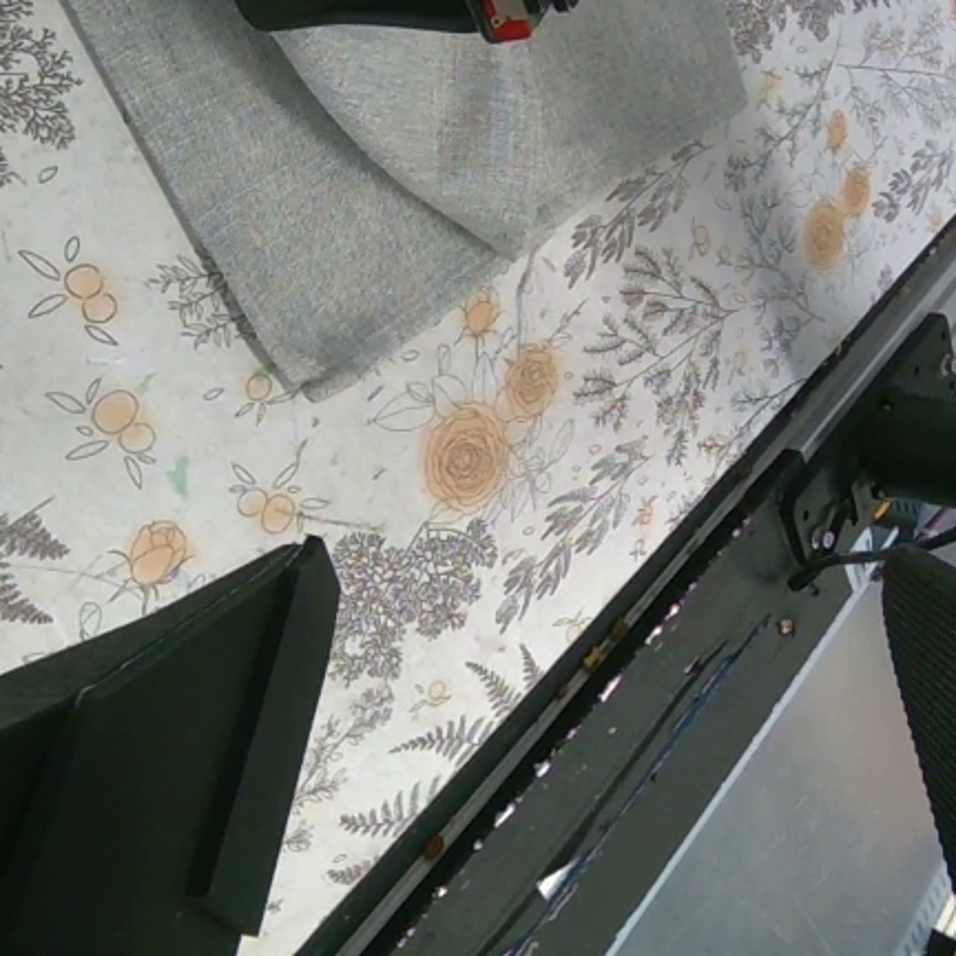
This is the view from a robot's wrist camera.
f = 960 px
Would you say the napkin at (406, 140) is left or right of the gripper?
left
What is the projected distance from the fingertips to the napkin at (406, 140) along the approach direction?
17.5 cm
